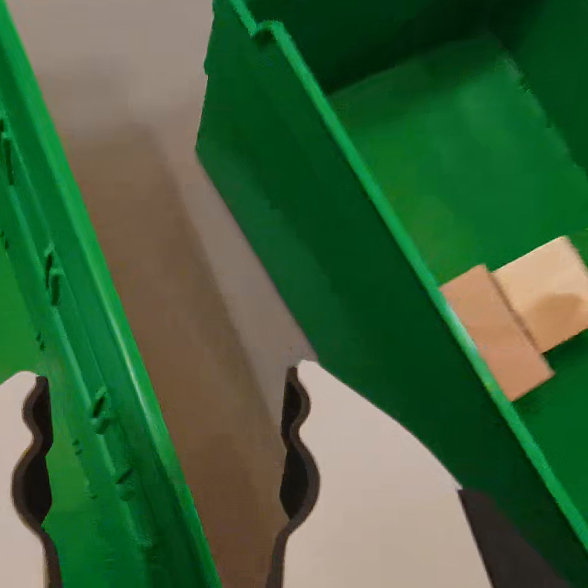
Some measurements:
is the point at [126, 214] nearer to camera compared to the point at [258, 569]
Return JSON.
Answer:
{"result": false}
is the point at [80, 417] nearer to camera compared to the point at [437, 191]
Return JSON.
Answer:
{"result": true}
Tell me the distance from the camera to the point at [437, 310]. Give it in mm. Roughly is fine. Return JSON.
Answer:
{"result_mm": 185}
Range to the point at [543, 394] in mm? Roughly is fine. Return JSON.
Answer:
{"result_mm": 310}
Range to the point at [74, 111] in mm? Roughly is fine. Return JSON.
Answer:
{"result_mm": 284}
How distant is the point at [437, 310] from the point at [126, 214] in mm? Roughly is fine. Return JSON.
Answer:
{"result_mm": 152}
